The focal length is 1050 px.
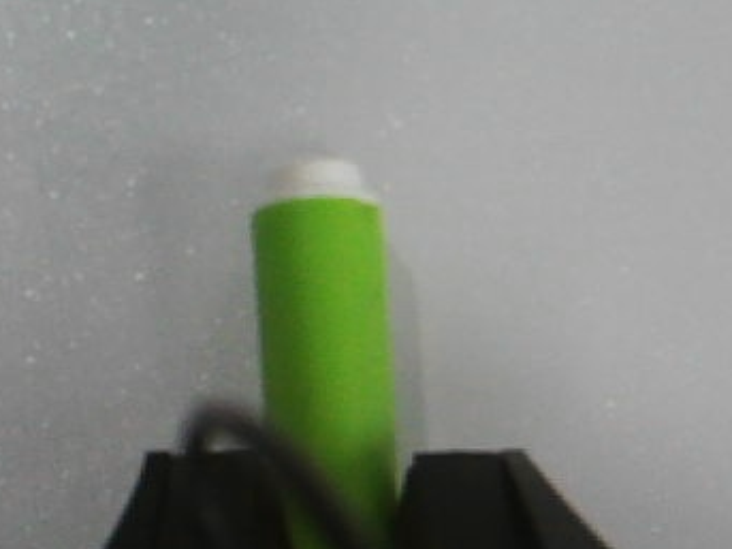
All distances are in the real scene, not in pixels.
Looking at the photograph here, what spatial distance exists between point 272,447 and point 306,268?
2.0cm

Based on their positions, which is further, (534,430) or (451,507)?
(534,430)

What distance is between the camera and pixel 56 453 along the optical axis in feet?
0.45

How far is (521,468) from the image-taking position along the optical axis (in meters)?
0.11

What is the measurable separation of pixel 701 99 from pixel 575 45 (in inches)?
0.71

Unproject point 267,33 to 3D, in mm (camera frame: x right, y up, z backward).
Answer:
(-13, 32, -140)

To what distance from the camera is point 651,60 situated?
0.14 m

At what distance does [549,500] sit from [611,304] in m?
0.05

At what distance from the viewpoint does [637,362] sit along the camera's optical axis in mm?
140

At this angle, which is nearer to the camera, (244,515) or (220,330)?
(244,515)

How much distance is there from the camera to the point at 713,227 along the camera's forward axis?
142 mm

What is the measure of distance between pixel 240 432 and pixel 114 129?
1.72 inches

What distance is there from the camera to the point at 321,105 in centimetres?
14.0

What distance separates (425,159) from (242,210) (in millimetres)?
25

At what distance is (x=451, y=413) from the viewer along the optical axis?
0.14 m

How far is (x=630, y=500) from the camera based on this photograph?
5.47 inches

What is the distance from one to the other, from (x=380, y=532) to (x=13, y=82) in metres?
0.07

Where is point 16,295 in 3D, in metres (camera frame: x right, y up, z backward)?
(-0.046, -0.003, -0.136)

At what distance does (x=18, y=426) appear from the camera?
13.5 cm

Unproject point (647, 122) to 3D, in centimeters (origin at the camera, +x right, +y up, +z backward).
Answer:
(3.7, 2.0, -14.2)

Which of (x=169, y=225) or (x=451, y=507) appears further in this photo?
(x=169, y=225)
